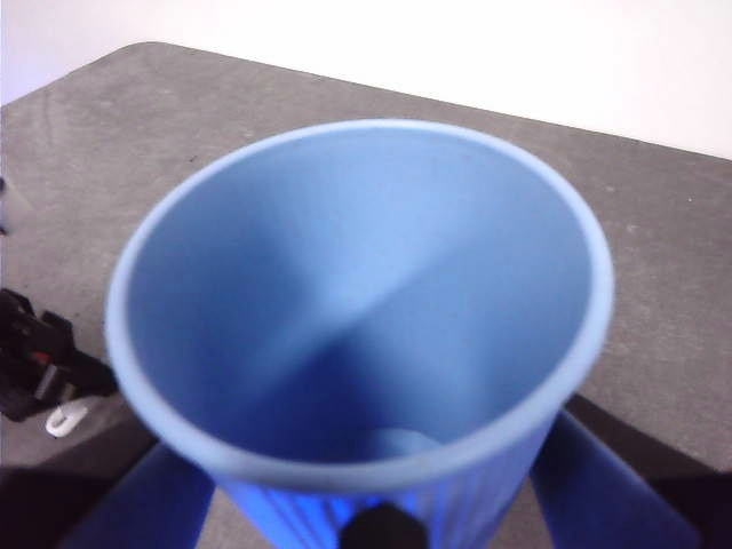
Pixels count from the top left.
Q1. Let me know the depth of the point at (156, 501). A rough figure will do.
A1. Roughly 85 mm from the viewpoint.

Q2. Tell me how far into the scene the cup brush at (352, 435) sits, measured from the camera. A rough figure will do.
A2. I can't find the cup brush in this picture.

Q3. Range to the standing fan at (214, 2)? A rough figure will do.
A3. I'd need a view that shows the standing fan, and this one doesn't.

Q4. How distant is the point at (92, 312) from the point at (472, 328)? A rough figure will do.
A4. 447 mm

Q5. Locate a blue ribbed cup and estimate the distance from the camera (millimeters).
A5. (356, 332), 138 mm

